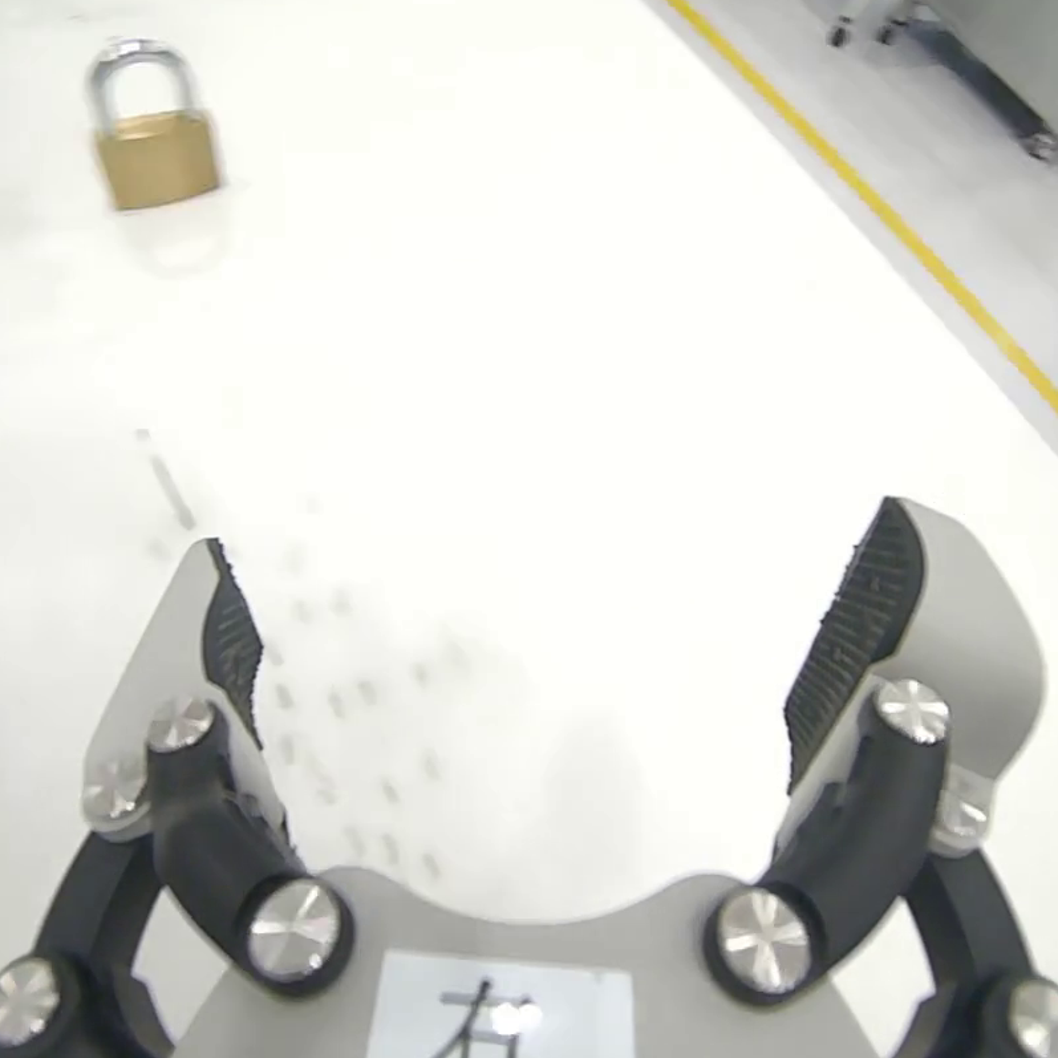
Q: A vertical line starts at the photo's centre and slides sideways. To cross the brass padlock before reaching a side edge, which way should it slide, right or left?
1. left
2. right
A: 1
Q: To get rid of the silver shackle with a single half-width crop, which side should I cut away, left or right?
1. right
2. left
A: 2
